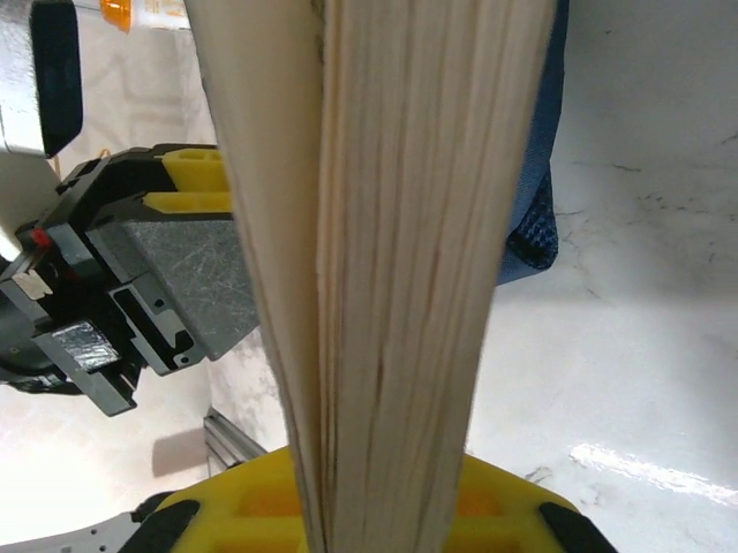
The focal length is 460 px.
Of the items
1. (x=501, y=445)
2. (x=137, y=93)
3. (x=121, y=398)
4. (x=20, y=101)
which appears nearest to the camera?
(x=20, y=101)

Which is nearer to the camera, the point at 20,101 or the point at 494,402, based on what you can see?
the point at 20,101

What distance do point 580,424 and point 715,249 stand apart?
0.266ft

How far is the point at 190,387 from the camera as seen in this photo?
2.652ft

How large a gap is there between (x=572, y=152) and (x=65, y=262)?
17.9 centimetres

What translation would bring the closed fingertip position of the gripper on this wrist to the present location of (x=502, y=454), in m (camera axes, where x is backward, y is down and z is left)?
(-0.120, 0.046, -0.062)

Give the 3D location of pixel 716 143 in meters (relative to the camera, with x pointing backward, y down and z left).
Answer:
(-0.131, -0.040, -0.101)

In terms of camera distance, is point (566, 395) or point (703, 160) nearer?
point (703, 160)

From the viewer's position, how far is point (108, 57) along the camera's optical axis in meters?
0.766

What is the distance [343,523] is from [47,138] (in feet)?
0.462

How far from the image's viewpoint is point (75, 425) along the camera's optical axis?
70.8cm

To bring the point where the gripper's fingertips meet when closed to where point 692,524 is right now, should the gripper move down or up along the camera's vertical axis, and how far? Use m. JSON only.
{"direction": "down", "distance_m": 0.043}

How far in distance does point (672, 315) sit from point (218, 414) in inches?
27.79

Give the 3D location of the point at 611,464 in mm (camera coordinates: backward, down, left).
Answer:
(-167, 69, -90)

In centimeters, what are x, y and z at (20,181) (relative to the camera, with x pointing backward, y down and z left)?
(-14.8, -3.3, 11.5)

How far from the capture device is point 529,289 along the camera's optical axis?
191mm

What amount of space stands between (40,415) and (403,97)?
0.843 m

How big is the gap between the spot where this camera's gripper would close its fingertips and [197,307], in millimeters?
85

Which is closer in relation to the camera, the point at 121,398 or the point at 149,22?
the point at 121,398

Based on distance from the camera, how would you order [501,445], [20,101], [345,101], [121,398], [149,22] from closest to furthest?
1. [345,101]
2. [20,101]
3. [121,398]
4. [501,445]
5. [149,22]

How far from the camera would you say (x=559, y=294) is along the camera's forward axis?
0.179 m

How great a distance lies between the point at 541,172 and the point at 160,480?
83.5 cm

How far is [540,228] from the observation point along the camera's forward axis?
173mm

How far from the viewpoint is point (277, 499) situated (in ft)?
0.226

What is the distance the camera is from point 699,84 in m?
0.133

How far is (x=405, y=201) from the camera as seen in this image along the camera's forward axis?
4.7 centimetres

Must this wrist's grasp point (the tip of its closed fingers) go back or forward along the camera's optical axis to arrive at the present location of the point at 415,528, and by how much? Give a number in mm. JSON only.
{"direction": "back", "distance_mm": 35}
